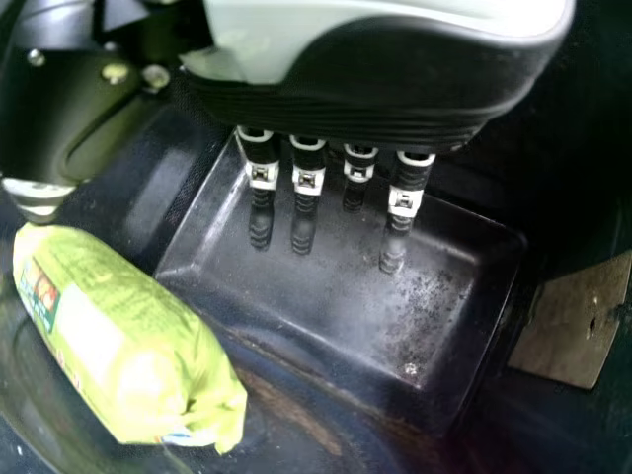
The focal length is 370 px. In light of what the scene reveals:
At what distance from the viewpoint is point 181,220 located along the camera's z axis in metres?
0.348

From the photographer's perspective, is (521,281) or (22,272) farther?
(521,281)

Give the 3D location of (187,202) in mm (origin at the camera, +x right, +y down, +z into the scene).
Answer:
(-155, -28, 347)

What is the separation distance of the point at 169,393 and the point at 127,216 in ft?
0.804

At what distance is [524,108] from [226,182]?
287 millimetres

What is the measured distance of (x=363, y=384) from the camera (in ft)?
0.954

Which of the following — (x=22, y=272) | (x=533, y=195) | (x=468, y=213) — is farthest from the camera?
(x=468, y=213)

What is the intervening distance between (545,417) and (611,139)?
0.129 metres

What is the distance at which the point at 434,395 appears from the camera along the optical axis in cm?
28.1

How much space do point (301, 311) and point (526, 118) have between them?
0.789 feet

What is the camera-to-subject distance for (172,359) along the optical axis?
9.9 cm

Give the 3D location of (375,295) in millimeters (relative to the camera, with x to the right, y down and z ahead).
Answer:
(28, 56, 319)

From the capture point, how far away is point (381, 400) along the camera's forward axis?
0.922 feet

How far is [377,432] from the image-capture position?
8.99 inches

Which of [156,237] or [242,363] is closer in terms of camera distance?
[242,363]

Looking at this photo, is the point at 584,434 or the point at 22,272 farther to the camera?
the point at 22,272

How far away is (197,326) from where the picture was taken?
0.117 meters

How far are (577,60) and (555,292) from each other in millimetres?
122

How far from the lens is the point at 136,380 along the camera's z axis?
9.2 centimetres

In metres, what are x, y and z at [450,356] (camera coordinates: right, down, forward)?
(0.089, 0.104, 0.289)

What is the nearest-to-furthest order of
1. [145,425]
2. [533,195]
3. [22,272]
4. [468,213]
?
[145,425] < [22,272] < [533,195] < [468,213]

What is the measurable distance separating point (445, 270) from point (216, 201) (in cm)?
23.3

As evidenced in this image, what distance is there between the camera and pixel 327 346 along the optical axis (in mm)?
313
